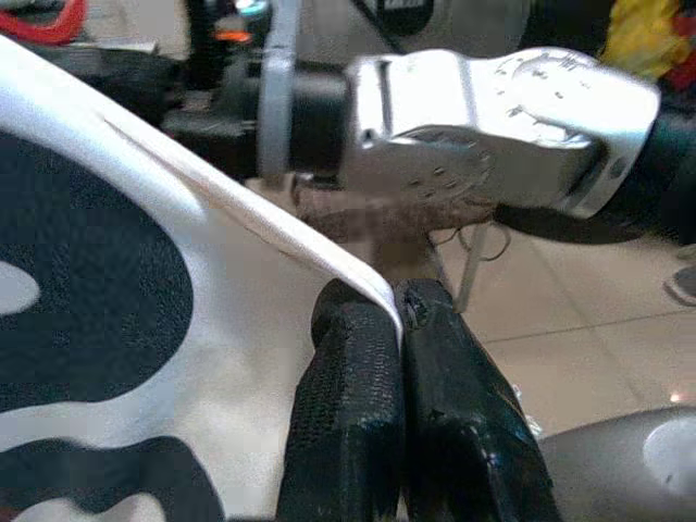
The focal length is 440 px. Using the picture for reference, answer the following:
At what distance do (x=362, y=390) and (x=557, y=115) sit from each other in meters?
0.158

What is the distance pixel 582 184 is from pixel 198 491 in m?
0.190

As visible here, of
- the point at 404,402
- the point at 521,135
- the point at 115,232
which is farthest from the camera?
the point at 521,135

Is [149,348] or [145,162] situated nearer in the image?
[145,162]

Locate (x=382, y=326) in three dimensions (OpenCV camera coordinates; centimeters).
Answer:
(0.5, 1.1, 7.2)

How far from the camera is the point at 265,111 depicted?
0.167m

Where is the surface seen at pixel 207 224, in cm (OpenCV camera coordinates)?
(-3.0, -0.8, 9.2)

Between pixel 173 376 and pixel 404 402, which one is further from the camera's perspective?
pixel 173 376

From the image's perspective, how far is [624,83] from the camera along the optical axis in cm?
18.1

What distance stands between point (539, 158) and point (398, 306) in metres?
0.131

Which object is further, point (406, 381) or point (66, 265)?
point (66, 265)

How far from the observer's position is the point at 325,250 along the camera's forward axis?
80 millimetres

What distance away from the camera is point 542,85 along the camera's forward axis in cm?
18.0

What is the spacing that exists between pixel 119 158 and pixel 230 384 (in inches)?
2.55

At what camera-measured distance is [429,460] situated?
6.1cm

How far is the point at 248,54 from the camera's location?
0.175 metres

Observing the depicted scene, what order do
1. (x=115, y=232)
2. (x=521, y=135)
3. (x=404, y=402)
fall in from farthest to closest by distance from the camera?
1. (x=521, y=135)
2. (x=115, y=232)
3. (x=404, y=402)

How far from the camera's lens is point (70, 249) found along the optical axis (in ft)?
0.344

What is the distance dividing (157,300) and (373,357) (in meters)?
0.068

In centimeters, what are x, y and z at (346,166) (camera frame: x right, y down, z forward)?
(-0.1, -3.9, 18.5)

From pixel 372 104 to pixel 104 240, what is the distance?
113 millimetres

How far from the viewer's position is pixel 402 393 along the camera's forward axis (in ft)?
0.218

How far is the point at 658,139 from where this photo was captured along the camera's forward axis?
17.7 cm
